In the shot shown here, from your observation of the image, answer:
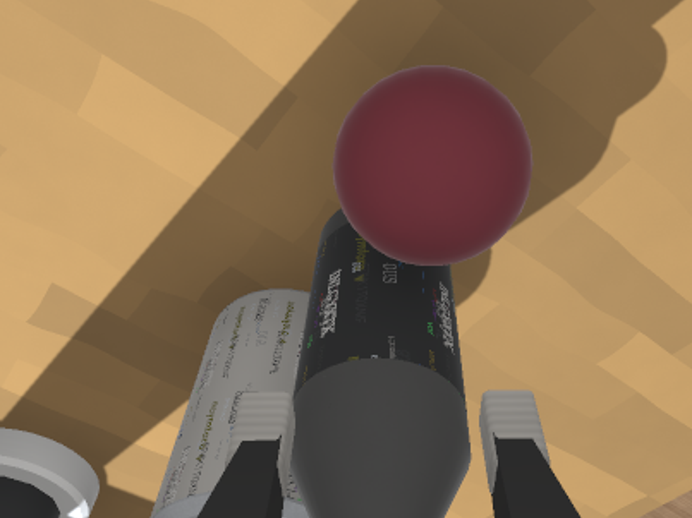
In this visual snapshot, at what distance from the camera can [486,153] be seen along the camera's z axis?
18.1cm

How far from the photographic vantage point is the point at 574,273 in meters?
0.278

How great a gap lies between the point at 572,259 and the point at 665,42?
0.098 meters

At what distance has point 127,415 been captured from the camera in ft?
1.173

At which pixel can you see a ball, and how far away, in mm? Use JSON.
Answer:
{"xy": [431, 165], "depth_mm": 179}

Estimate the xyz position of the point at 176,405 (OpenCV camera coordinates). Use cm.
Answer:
(-9.1, 7.9, 35.0)

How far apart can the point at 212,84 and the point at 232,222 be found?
0.061 meters

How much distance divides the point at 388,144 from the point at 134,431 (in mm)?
260

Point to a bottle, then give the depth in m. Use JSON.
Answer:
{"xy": [376, 434], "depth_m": 0.172}

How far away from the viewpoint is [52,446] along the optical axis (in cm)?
37.3

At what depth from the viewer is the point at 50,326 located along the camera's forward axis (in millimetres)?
318

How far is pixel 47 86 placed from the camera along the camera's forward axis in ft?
0.789

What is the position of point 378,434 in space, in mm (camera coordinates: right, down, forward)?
(9, 48, 172)

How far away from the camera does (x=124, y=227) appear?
278mm

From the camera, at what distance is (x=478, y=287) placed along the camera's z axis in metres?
0.286
